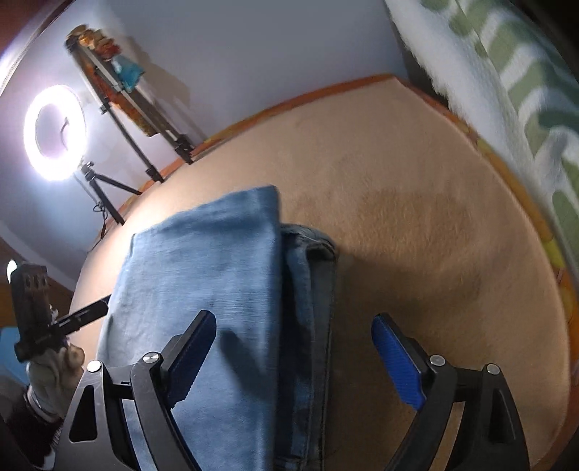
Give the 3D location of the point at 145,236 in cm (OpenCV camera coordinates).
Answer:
(-15.6, -1.4, 20.0)

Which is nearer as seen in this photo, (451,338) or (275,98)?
(451,338)

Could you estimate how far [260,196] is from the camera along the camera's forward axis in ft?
0.45

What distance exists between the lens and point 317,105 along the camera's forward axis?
1.059 feet

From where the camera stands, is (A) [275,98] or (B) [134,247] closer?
(B) [134,247]

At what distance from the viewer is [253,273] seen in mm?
124

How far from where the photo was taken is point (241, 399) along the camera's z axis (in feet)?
0.31

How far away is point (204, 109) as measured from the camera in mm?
409

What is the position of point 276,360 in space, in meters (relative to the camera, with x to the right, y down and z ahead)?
(-0.007, 0.055, 0.101)

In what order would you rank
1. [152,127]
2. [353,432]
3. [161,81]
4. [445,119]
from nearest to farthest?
[353,432] → [445,119] → [161,81] → [152,127]

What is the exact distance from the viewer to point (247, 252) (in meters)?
0.13

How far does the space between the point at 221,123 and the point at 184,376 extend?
0.53m

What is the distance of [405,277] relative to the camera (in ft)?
0.42

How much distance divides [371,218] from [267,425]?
0.16 meters

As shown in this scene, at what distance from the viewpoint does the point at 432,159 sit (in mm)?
167

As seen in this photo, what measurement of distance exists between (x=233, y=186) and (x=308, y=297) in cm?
20.8

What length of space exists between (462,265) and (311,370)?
115mm

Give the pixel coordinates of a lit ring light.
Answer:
[54, 133]
